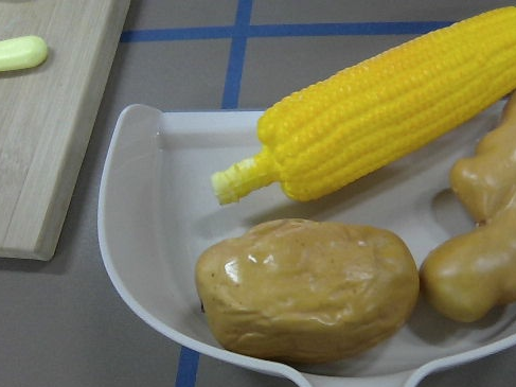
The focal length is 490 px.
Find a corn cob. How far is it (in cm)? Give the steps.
Pixel: (360, 119)
Endpoints: (374, 57), (419, 147)
Size in the image = √((419 − 374)² + (147 − 57)²) = 101 px
Physical size ≈ 4.7 cm
Distance = focal length × physical size / size in the image = 490 × 4.7 / 101 = 22.8 cm
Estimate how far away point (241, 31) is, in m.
0.32
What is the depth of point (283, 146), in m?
0.22
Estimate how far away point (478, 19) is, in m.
0.24
